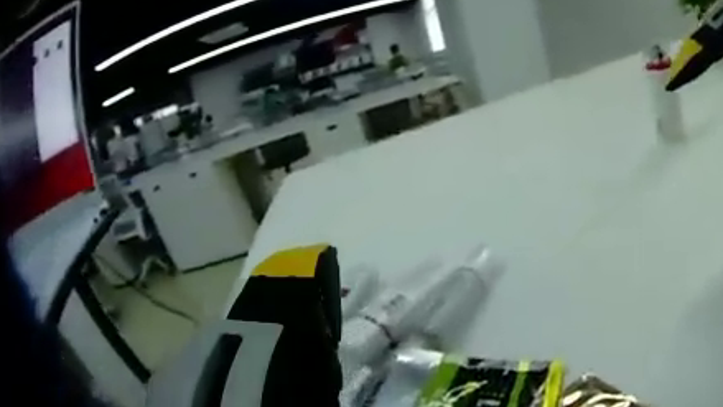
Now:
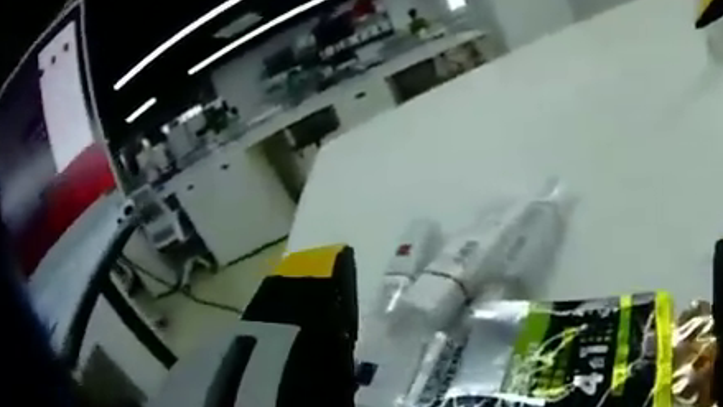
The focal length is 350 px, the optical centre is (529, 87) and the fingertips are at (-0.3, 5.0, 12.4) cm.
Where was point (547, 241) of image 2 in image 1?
[466, 304]
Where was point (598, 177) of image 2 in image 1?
[533, 246]
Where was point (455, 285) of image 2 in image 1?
[380, 331]
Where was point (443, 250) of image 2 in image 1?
[378, 296]
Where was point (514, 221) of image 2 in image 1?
[439, 283]
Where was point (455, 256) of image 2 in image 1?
[385, 304]
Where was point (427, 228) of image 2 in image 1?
[367, 274]
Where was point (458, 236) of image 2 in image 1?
[392, 287]
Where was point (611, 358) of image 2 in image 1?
out of view
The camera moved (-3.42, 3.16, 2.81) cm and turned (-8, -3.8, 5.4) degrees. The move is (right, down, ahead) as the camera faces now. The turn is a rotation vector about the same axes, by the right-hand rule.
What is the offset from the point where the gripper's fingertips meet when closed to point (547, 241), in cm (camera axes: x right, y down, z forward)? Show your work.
Match in image 1: (466, 304)
Lens distortion: too large to triangulate
Estimated depth ≈ 25.4 cm
Right of the camera ≈ 1.4 cm
Down from the camera ≈ 12.0 cm
From the fingertips = (right, down, depth) − fingertips = (1.4, 12.0, 25.4) − (-0.3, 5.0, 12.4) = (1.7, 7.0, 13.0) cm
Would closing now pinch that exact spot? no
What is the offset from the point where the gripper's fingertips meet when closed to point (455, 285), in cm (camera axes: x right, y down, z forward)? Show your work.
Match in image 1: (380, 331)
Lens distortion: too large to triangulate
Estimated depth ≈ 22.1 cm
Right of the camera ≈ -5.4 cm
Down from the camera ≈ 14.4 cm
From the fingertips = (right, down, depth) − fingertips = (-5.4, 14.4, 22.1) − (-0.3, 5.0, 12.4) = (-5.1, 9.4, 9.7) cm
Would closing now pinch that exact spot? no
